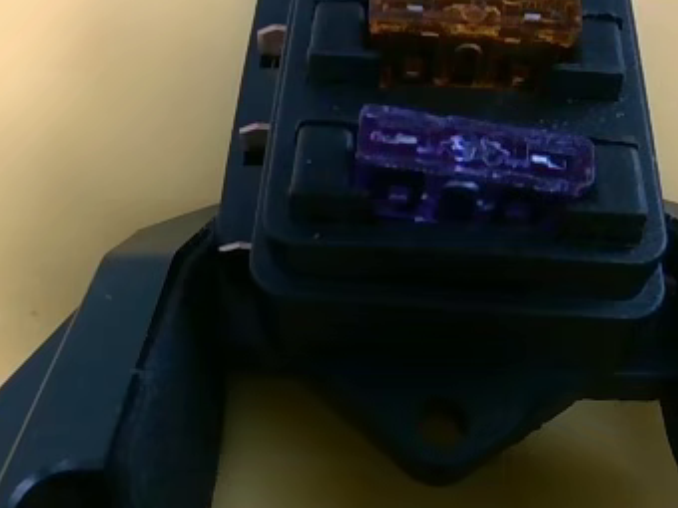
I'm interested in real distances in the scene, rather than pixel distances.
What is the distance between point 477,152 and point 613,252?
1.5 centimetres

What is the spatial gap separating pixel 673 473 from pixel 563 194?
35 millimetres

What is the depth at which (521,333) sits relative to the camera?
0.245ft

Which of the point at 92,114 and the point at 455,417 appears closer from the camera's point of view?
the point at 455,417

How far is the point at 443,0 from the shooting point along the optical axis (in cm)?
7.9

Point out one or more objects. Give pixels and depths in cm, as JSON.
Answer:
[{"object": "stiff fuse box", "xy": [457, 90], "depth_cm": 8.1}]

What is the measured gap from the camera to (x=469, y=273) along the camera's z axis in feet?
0.24

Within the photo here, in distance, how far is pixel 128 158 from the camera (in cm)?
10.8

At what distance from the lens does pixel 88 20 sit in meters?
0.12

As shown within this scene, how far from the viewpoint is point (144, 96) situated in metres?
0.11

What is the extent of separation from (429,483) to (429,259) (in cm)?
2.2

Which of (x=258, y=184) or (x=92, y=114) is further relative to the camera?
(x=92, y=114)

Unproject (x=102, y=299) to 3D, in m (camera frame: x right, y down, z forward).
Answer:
(-0.020, 0.004, 0.069)

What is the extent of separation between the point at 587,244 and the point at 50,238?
0.07m

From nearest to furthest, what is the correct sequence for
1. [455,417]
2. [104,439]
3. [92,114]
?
[104,439] → [455,417] → [92,114]

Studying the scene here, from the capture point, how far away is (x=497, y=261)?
7.1cm

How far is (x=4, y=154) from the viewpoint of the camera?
108 mm

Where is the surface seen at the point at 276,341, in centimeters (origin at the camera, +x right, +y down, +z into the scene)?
(-0.6, 0.8, 7.9)
